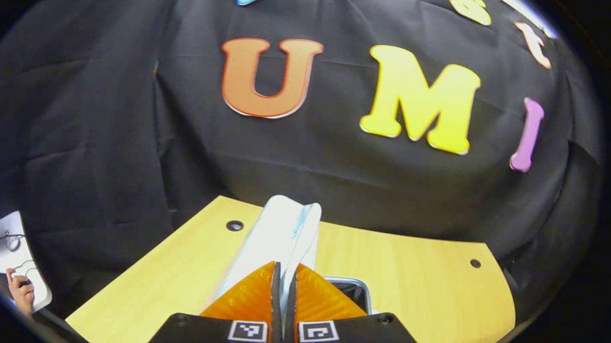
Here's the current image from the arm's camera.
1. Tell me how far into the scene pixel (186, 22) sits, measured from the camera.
52.3 cm
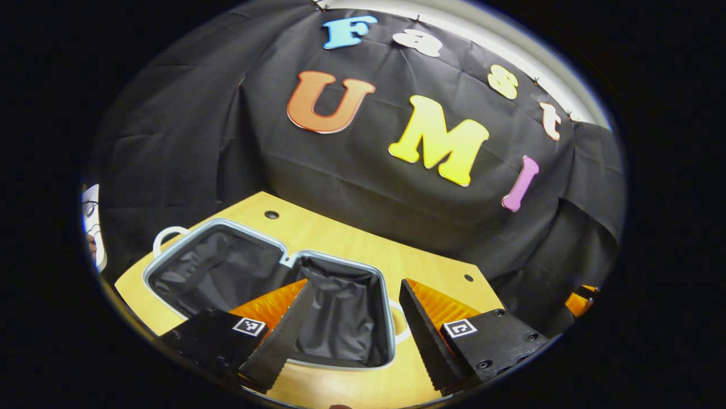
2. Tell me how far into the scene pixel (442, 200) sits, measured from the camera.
66.2 cm
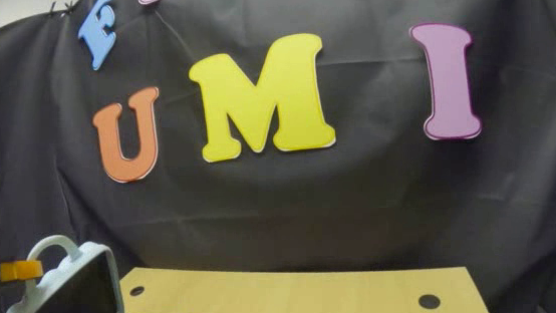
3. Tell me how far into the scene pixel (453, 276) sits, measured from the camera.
63.5 cm
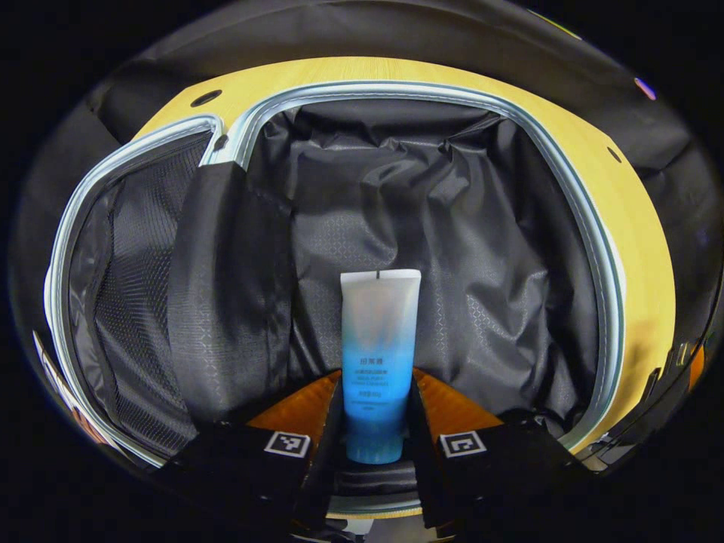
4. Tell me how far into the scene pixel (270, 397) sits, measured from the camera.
10.7 cm
